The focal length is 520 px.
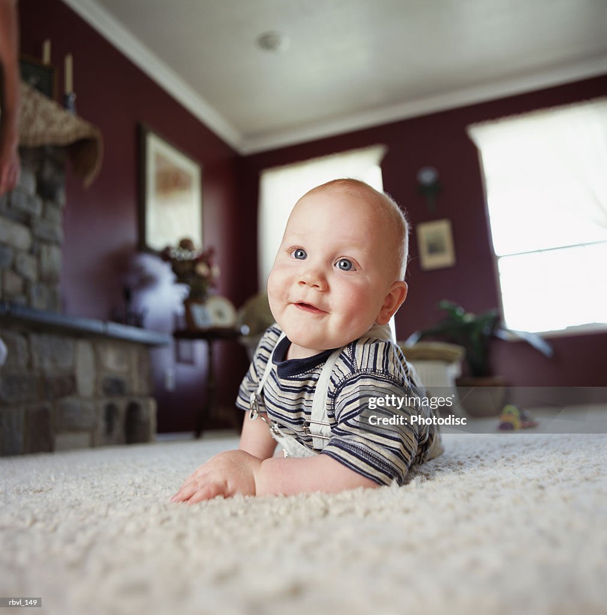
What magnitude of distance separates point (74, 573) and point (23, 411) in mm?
1908

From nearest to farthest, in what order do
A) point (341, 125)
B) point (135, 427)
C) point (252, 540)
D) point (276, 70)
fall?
point (252, 540) < point (135, 427) < point (276, 70) < point (341, 125)

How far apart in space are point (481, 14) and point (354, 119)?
1.43 m

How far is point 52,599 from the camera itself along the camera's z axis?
302mm

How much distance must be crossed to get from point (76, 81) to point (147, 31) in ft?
2.30

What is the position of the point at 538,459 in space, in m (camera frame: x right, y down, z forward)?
(0.37, 0.24, 0.80)

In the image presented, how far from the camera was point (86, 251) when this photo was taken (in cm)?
288

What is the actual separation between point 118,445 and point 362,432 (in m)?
2.08

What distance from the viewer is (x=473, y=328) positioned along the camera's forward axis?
370 centimetres

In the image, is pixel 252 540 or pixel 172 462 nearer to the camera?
pixel 252 540

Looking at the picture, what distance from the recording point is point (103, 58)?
3.23 m

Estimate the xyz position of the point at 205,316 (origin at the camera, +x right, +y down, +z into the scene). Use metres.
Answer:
(-0.65, 0.06, 3.44)

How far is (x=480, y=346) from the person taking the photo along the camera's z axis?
150 inches

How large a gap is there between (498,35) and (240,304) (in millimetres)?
2901

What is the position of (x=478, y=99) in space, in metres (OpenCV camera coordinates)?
(1.45, -1.72, 4.28)

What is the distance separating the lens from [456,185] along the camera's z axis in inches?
168

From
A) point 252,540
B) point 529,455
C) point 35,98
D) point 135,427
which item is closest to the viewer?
point 252,540

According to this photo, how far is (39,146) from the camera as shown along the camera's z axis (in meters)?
2.37

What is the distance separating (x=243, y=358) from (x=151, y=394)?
1.62m

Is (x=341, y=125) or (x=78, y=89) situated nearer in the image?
(x=78, y=89)

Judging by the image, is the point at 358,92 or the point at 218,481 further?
the point at 358,92

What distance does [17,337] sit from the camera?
2.00 metres

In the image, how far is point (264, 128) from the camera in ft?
15.5
